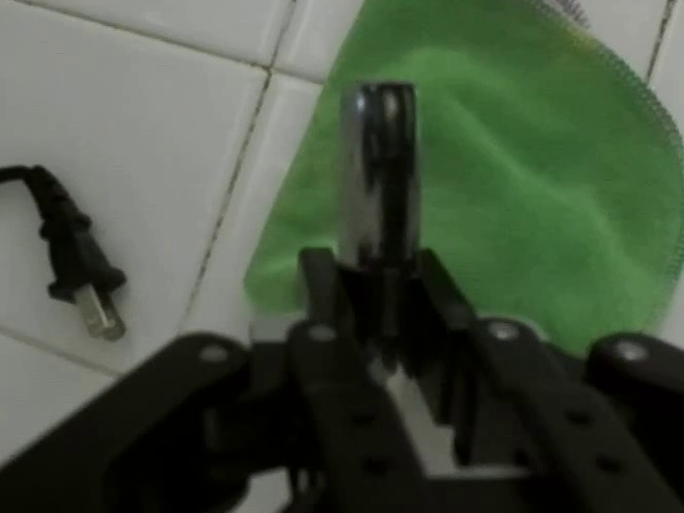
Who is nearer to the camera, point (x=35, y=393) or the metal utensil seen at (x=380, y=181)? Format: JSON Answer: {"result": "metal utensil seen at (x=380, y=181)"}
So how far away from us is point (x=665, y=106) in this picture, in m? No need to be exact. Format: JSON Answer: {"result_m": 0.24}
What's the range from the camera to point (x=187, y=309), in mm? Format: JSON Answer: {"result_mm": 247}
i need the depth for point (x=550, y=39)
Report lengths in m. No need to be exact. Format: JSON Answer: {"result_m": 0.24}
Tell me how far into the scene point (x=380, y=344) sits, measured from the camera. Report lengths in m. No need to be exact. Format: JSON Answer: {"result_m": 0.16}
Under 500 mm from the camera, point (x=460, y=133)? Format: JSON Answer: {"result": true}
